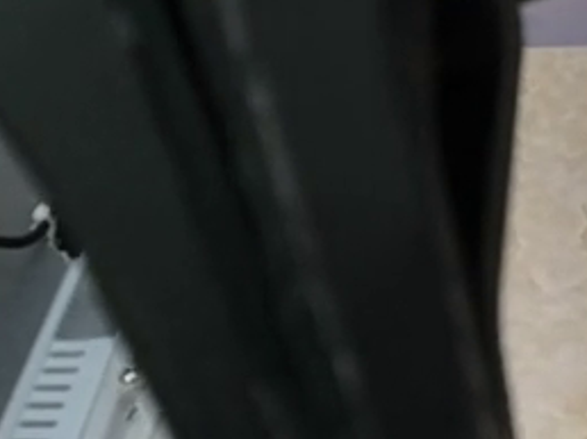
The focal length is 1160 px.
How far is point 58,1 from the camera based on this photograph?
0.064 meters

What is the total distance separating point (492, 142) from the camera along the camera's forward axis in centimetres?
9.8

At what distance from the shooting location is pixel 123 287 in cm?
6.1

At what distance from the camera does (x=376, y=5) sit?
0.201ft

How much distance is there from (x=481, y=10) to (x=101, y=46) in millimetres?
48

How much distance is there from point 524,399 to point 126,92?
1.373 ft

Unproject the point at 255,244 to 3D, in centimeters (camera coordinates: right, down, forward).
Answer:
(-0.2, 0.1, 6.1)

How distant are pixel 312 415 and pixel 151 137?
0.66 inches

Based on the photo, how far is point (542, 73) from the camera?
2.207ft

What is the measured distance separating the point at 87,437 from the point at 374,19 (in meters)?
0.435

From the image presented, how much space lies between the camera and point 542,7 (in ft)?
2.384

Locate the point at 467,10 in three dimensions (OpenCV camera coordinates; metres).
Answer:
(0.015, -0.018, 0.101)

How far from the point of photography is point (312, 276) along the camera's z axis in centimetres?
6.0

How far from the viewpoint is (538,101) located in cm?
64.7

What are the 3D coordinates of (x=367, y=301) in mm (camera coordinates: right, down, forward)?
(4, 4, 60)

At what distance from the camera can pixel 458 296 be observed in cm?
6.0
